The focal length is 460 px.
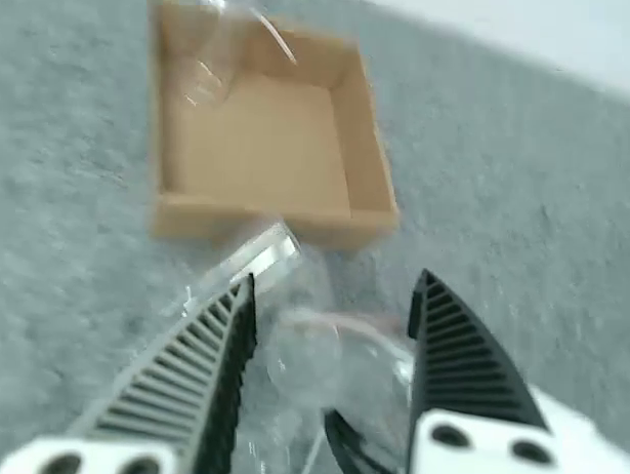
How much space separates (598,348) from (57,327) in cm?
46.6

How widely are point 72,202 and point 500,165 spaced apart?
41.2 centimetres

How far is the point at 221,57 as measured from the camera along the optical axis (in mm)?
389

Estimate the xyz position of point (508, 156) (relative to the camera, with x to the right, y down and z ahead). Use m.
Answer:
(0.212, -0.088, 0.512)

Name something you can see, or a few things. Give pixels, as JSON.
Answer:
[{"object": "bottle", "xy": [310, 348]}]

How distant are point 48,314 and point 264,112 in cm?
23.2

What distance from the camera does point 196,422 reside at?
0.083 meters

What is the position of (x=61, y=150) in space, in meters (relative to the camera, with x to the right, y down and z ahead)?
(-0.175, -0.060, 0.320)

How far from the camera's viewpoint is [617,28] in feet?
1.934

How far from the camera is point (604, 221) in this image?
531 mm

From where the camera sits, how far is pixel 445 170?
46.1 cm

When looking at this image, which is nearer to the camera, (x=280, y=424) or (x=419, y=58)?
(x=280, y=424)

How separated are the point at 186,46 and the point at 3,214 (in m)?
0.192

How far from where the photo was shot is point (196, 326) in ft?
0.356

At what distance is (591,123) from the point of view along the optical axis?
59.7cm

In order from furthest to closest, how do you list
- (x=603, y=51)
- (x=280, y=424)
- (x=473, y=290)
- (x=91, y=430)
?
1. (x=603, y=51)
2. (x=473, y=290)
3. (x=280, y=424)
4. (x=91, y=430)

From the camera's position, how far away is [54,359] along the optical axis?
0.860ft

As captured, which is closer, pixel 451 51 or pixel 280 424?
pixel 280 424
